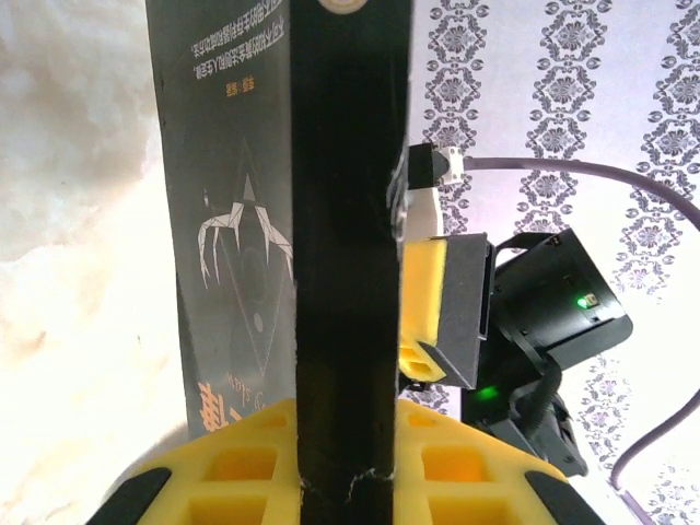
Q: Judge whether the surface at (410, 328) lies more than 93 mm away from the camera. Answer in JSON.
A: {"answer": true}
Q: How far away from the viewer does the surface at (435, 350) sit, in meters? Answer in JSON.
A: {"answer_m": 0.141}
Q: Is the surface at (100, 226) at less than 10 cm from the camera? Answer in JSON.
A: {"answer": false}
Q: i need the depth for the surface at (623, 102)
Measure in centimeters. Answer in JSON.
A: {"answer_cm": 51.7}
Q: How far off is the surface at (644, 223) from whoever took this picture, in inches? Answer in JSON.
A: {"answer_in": 21.9}
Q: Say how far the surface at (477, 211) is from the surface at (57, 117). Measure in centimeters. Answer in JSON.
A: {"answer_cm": 50.7}
